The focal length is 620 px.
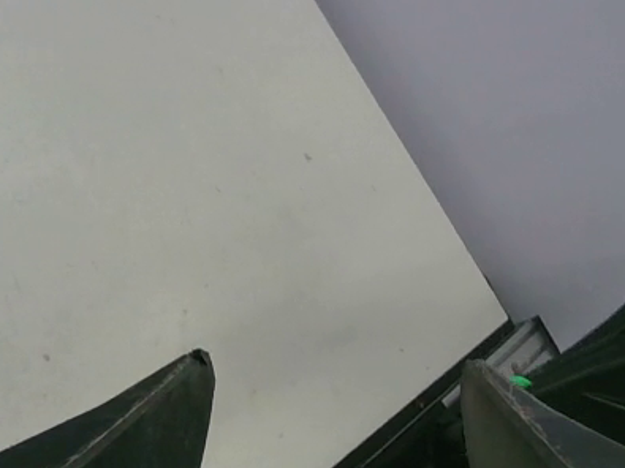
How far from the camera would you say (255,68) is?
804 mm

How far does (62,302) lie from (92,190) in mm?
119

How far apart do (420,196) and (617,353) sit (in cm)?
63.5

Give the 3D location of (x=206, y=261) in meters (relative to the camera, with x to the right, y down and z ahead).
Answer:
(-0.106, 0.029, 0.637)

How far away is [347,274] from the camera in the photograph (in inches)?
28.95

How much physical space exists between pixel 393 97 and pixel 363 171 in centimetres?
18.1

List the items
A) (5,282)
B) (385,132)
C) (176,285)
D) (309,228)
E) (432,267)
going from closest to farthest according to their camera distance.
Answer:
(5,282), (176,285), (309,228), (432,267), (385,132)

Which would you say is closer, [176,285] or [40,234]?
[40,234]

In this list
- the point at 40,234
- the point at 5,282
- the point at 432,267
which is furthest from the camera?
the point at 432,267

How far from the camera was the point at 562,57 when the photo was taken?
76.8cm

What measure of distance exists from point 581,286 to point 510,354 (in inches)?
5.31

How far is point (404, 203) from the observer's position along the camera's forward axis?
33.51 inches

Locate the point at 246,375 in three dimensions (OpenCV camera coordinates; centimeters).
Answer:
(-6.5, 13.8, 60.3)

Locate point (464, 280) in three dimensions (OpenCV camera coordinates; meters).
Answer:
(0.211, 0.065, 0.849)

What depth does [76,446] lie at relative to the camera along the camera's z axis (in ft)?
0.294

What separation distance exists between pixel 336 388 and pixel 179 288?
0.195m

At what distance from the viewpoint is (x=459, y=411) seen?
0.714 m

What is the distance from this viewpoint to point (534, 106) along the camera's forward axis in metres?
0.807

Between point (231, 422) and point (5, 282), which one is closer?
point (5, 282)

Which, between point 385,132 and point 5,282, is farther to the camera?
point 385,132

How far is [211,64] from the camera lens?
2.512ft

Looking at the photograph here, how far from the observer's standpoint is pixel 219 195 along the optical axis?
684 millimetres

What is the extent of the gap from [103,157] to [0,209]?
4.47 inches
